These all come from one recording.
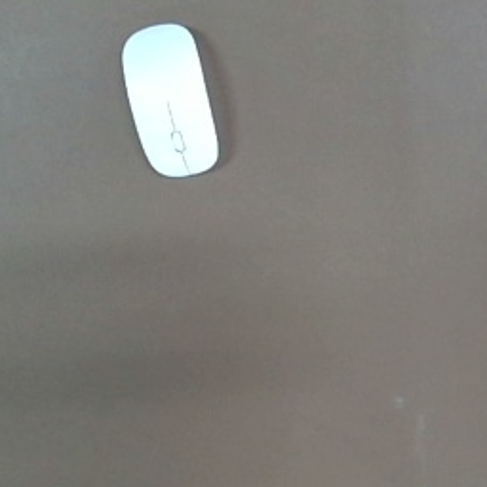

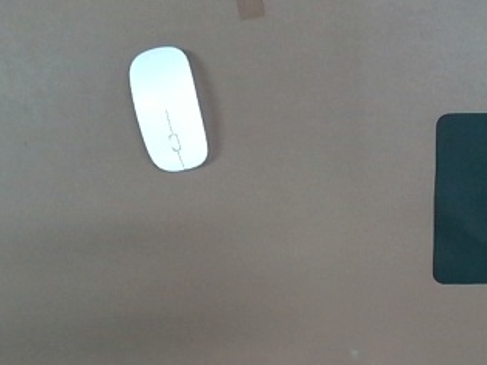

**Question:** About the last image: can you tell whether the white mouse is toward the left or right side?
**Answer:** left

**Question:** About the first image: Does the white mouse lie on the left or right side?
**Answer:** left

